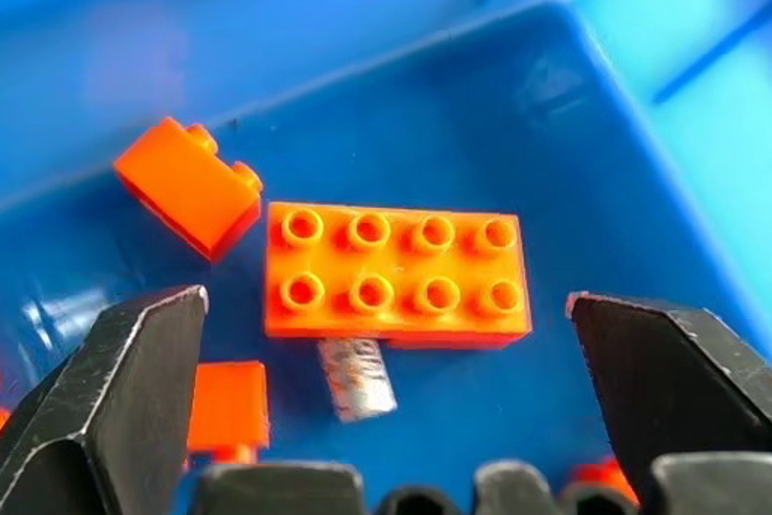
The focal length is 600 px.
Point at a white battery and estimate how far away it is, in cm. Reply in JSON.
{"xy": [352, 363], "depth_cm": 13.8}
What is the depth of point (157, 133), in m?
0.143
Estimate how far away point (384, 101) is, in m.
0.170
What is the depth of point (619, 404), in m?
0.090
